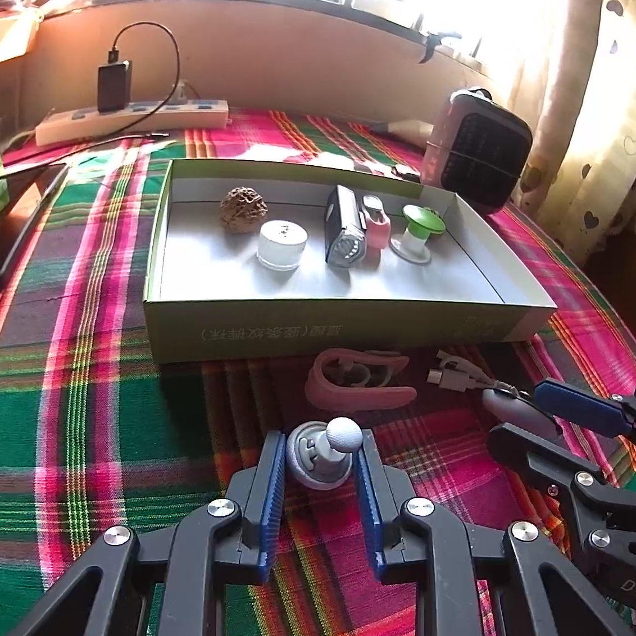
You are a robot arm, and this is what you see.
Would the green suction cup sit on the left once the photo is rotated through 180 degrees?
A. no
B. yes
=> B
If this photo were rotated a quarter turn anticlockwise, which part would the green suction cup end up in, top or bottom?
A. top
B. bottom
=> A
Turn the image a quarter turn anticlockwise: which of the black light or the white ball is then nearer the left-hand edge?
A. the white ball
B. the black light
=> B
In which direction, rightward or leftward from the camera, would a sideways sweep of the white ball bring it into contact with the walnut?
A. leftward
B. rightward
=> A
Seen from behind a backlit sign showing this photo, does the walnut appear to the left or right of the white ball?
A. right
B. left
=> A
